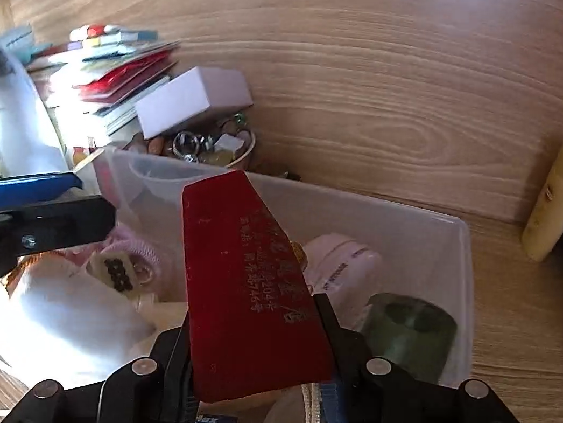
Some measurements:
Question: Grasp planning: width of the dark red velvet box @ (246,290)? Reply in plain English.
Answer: Approximately 0.033 m.

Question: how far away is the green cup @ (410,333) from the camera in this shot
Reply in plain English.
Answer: Somewhere near 0.107 m.

